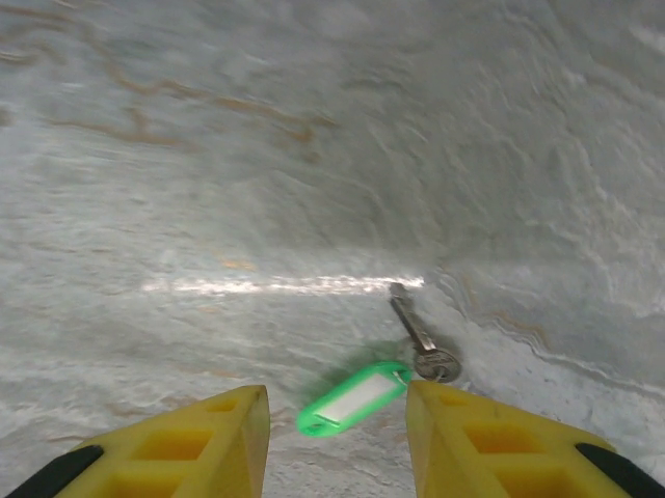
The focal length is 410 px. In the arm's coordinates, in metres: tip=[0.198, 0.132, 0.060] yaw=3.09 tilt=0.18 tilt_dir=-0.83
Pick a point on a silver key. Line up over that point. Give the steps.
Silver key: pixel (437, 365)
Spot straight below the gripper: (354, 309)
Error right in the image ≈ 0.029 m
Error up in the image ≈ -0.019 m
Image right, in the arm's axes = (cos(yaw), sin(yaw)) = (cos(3.09), sin(3.09)) = (-0.999, 0.052)
Image up, in the arm's axes = (-sin(yaw), cos(yaw)) = (-0.052, -0.999)
Move = error right * image right + error up * image up = 0.029 * (-0.999, 0.052) + (-0.019) * (-0.052, -0.999) = (-0.028, 0.020) m
Goal = tip + move = (0.198, 0.132) + (-0.028, 0.020) = (0.170, 0.152) m
Distance to move = sqrt((-0.028)^2 + 0.020^2) = 0.034 m
Already lined up (within 0.02 m)? 0.034 >= 0.02, so no
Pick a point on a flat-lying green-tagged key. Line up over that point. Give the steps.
Flat-lying green-tagged key: pixel (379, 383)
Spot straight below the gripper: (354, 309)
Error right in the image ≈ 0.009 m
Error up in the image ≈ -0.025 m
Image right, in the arm's axes = (cos(yaw), sin(yaw)) = (cos(3.09), sin(3.09)) = (-0.999, 0.052)
Image up, in the arm's axes = (-sin(yaw), cos(yaw)) = (-0.052, -0.999)
Move = error right * image right + error up * image up = 0.009 * (-0.999, 0.052) + (-0.025) * (-0.052, -0.999) = (-0.008, 0.025) m
Goal = tip + move = (0.198, 0.132) + (-0.008, 0.025) = (0.190, 0.157) m
Distance to move = sqrt((-0.008)^2 + 0.025^2) = 0.026 m
Already lined up (within 0.02 m)? 0.026 >= 0.02, so no
